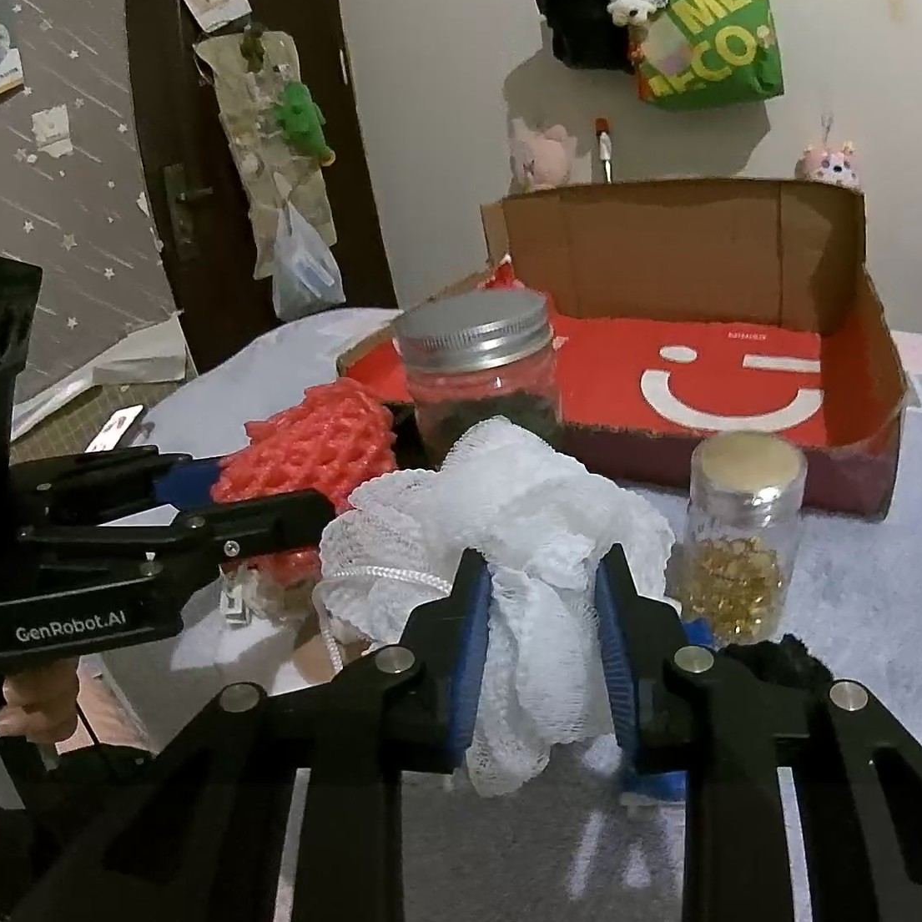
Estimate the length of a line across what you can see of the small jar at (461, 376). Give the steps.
Actual size ~ 5.3 cm
Opposite edges: (408, 386), (555, 361)
Apparent size = sqrt((555 - 408)**2 + (386 - 361)**2) = 149 px
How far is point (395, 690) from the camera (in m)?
0.07
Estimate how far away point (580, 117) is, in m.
1.19
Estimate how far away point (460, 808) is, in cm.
13.8
